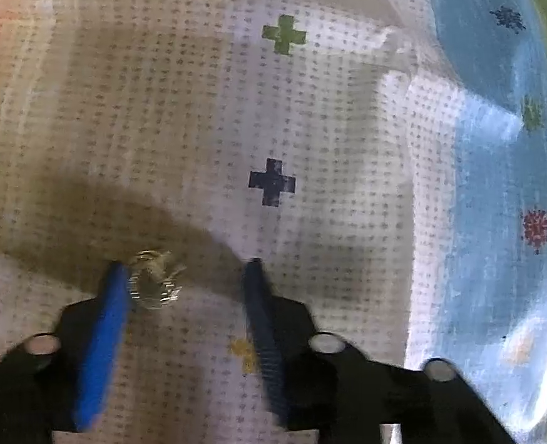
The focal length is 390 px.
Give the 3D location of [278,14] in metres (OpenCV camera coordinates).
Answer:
(0.005, -0.079, 0.134)

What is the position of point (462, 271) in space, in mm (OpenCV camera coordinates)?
(81, 22, 149)

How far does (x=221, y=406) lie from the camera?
0.115 metres

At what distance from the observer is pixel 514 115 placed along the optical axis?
16.3 centimetres

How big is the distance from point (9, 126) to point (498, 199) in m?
0.206

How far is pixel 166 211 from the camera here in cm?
12.1

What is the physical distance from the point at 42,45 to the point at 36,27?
0.010 meters

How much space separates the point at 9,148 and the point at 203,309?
88 millimetres

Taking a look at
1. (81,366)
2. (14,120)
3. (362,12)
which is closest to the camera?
(81,366)

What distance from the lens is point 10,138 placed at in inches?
4.35

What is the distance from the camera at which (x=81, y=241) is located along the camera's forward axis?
0.374ft

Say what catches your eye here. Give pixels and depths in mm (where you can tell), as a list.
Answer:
- small sparkly ring (154, 282)
- patterned cloth (318, 85): 137 mm

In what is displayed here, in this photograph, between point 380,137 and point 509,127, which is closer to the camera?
point 380,137

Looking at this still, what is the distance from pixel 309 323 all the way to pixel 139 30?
11.7 cm

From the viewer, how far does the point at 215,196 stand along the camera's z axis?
126 millimetres

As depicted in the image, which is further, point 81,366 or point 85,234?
point 85,234

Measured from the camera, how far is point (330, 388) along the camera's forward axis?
0.077 m

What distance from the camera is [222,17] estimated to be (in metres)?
0.130
